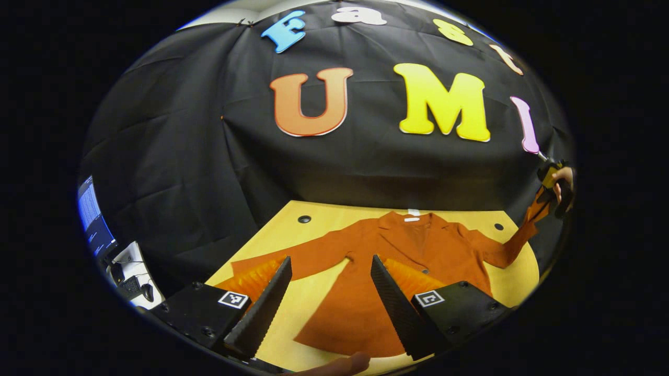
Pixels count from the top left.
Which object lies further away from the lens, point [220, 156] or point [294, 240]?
Point [220, 156].
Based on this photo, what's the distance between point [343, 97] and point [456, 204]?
25 inches.
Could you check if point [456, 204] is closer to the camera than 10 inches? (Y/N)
N.
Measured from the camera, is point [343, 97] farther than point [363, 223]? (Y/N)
N.
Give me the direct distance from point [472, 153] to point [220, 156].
39 inches.
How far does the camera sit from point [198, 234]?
23 inches.
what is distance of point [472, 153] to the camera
16 inches.
